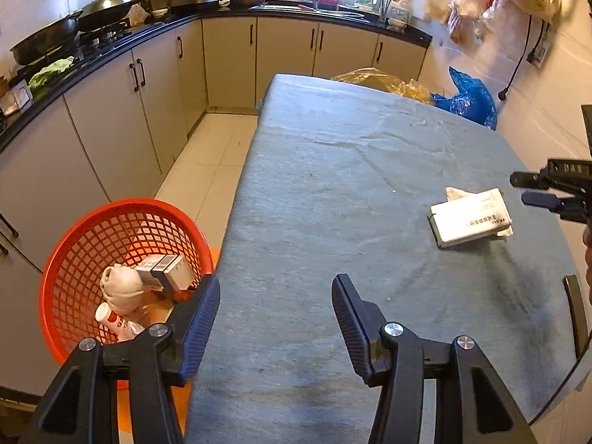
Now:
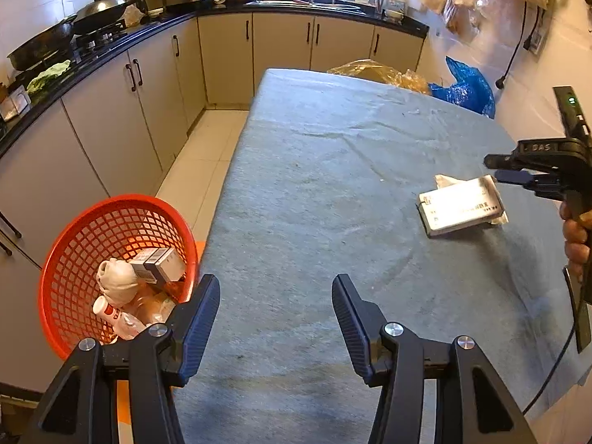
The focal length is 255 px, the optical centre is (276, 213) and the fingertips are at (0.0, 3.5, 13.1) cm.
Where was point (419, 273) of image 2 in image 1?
[432, 284]
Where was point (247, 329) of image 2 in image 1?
[267, 342]
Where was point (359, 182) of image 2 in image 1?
[372, 193]
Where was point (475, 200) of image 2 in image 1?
[484, 213]
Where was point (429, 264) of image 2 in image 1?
[440, 275]
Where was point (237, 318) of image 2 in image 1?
[256, 330]
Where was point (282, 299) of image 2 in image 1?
[302, 311]
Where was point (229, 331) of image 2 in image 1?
[249, 344]
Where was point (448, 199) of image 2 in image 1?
[457, 211]
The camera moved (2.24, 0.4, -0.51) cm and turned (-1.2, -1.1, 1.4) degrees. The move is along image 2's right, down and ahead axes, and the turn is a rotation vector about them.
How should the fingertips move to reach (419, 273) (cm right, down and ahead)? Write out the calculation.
In image 1: (432, 284)
Lens distortion: too large to triangulate
Estimated depth ≈ 22.6 cm
Right of the camera ≈ 14.7 cm
Down from the camera ≈ 6.2 cm
Offset = (right, down, depth) − fingertips = (14.7, 6.2, 22.6) − (0.0, 3.5, 13.1) = (14.7, 2.7, 9.5) cm
Between the fingers? no
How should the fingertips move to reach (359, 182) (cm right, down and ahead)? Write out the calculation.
In image 1: (372, 193)
Lens distortion: too large to triangulate
Estimated depth ≈ 30.3 cm
Right of the camera ≈ 10.3 cm
Down from the camera ≈ -3.8 cm
Offset = (right, down, depth) − fingertips = (10.3, -3.8, 30.3) − (0.0, 3.5, 13.1) = (10.3, -7.3, 17.2) cm
Between the fingers? no
